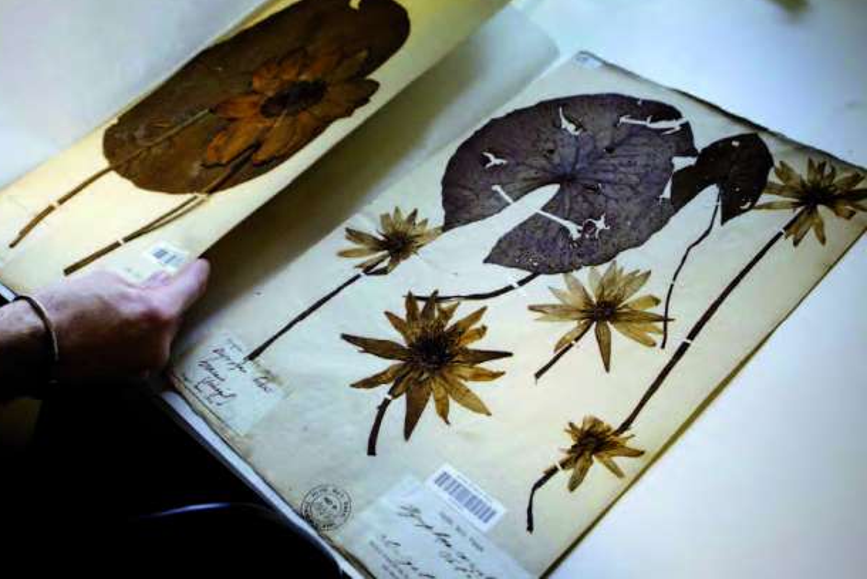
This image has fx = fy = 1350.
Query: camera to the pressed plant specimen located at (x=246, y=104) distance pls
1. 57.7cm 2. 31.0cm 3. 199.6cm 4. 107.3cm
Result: 4.
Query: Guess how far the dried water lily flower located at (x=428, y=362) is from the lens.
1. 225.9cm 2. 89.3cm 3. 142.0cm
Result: 2.
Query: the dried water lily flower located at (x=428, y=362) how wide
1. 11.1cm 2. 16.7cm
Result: 1.
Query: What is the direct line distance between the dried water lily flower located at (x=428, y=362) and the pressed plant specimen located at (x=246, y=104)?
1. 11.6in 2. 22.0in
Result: 1.
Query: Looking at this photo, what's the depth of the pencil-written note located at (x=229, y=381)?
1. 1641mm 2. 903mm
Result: 2.
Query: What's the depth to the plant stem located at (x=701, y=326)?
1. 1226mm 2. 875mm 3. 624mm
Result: 2.
